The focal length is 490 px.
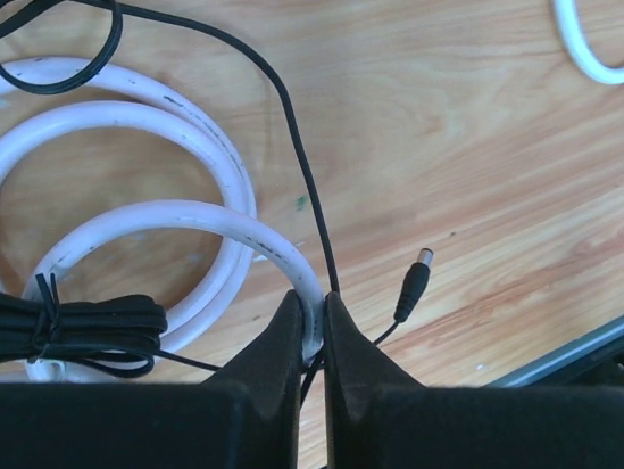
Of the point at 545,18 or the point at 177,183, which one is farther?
the point at 545,18

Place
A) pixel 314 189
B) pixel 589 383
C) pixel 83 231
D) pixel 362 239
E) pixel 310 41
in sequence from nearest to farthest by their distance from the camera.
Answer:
pixel 83 231, pixel 310 41, pixel 314 189, pixel 362 239, pixel 589 383

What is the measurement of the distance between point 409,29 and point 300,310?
0.358 ft

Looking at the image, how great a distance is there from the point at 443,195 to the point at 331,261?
59mm

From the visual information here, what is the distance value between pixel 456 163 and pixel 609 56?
0.091 meters

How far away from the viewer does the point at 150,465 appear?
0.031 metres

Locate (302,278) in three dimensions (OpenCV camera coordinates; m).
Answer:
(-0.002, 0.012, 0.131)

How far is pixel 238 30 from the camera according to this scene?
0.148 m

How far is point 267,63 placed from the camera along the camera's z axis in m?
0.156

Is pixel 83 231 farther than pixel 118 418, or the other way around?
pixel 83 231

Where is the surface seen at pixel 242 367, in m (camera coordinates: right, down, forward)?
(-0.012, 0.024, 0.087)

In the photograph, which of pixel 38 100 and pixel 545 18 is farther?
pixel 545 18

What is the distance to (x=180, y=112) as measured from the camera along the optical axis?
14.6 cm

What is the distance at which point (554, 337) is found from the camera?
0.304 meters

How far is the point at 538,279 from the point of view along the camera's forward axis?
0.888 feet

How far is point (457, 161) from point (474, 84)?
1.24 inches

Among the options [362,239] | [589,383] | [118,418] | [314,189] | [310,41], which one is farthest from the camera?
[589,383]

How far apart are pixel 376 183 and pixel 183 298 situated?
0.086m

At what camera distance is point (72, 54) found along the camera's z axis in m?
0.132

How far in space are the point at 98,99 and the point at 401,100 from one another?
4.12 inches

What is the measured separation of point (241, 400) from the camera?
1.46 inches

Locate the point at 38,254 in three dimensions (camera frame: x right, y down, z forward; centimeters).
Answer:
(-8.5, 0.6, 15.1)

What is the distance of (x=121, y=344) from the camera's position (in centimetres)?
12.7
